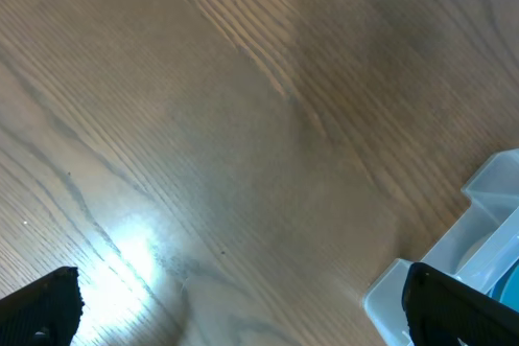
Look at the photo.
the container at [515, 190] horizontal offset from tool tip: Right by 31.2cm
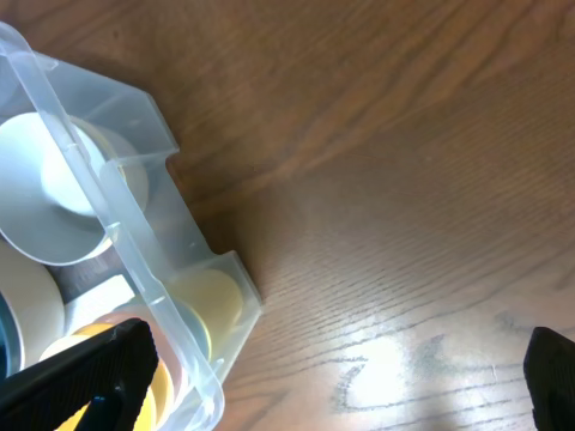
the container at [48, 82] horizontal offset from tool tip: Left by 16.1cm
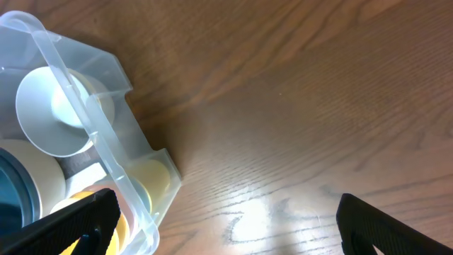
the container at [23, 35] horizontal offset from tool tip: Left by 21.5cm
